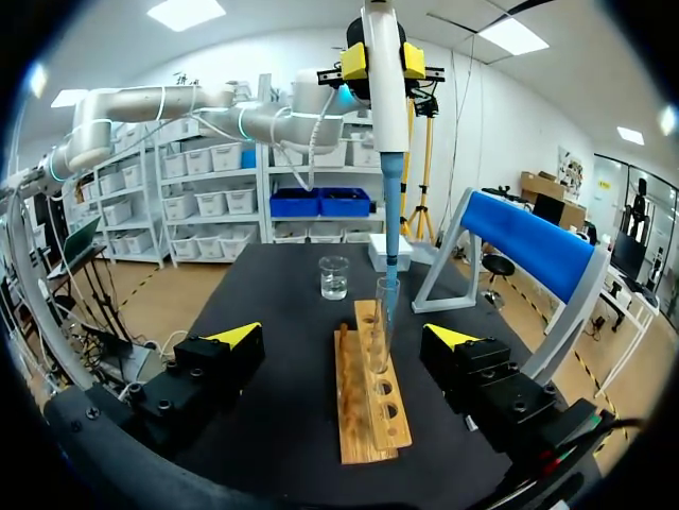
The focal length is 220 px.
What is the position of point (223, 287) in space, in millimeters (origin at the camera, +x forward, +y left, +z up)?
(509, 309, -99)

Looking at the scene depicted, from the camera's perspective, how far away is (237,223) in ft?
7.032

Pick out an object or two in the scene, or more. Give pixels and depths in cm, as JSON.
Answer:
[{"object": "test tube", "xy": [381, 324], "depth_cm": 20.6}]

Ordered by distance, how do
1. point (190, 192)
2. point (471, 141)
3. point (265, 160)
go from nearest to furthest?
point (265, 160) → point (190, 192) → point (471, 141)

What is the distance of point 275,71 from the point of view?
174.9 centimetres

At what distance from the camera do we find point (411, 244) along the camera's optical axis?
73.6cm

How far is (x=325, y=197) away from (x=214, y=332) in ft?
5.978

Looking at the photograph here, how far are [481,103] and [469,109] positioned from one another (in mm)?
250

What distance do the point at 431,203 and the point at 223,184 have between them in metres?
2.389

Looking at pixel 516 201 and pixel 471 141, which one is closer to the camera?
pixel 516 201

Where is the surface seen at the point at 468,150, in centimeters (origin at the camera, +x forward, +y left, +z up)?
(224.8, -152.2, 120.5)

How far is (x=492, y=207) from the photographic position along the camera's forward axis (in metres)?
0.295

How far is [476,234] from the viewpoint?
1.064 ft

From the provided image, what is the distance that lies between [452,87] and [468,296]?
2.675 m

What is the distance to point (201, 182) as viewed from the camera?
2.087 m

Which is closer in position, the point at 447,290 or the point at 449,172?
the point at 447,290

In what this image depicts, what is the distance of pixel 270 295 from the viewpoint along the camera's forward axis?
1.637 feet

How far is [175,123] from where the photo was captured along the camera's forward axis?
1.409 meters
